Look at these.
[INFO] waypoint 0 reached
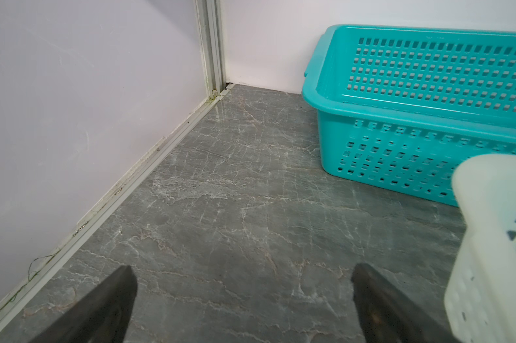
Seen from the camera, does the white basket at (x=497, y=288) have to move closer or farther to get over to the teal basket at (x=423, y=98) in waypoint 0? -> farther
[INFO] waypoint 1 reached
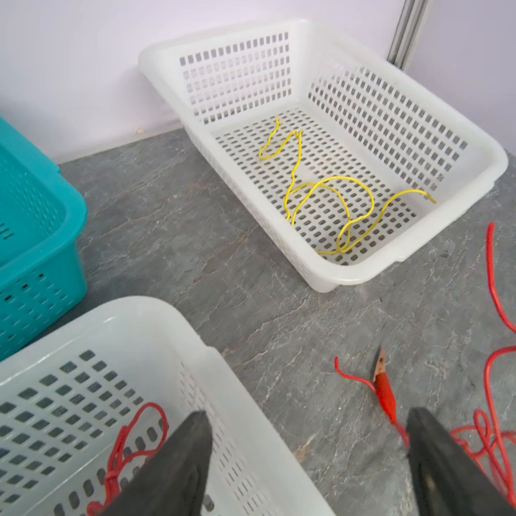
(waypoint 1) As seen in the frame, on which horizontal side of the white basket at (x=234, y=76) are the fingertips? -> right
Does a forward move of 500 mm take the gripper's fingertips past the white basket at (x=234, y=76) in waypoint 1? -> yes
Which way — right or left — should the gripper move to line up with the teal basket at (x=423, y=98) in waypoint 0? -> right
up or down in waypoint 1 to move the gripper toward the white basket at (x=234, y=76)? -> up
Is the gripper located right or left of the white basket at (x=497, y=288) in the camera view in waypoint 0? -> left
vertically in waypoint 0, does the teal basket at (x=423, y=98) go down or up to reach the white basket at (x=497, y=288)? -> down
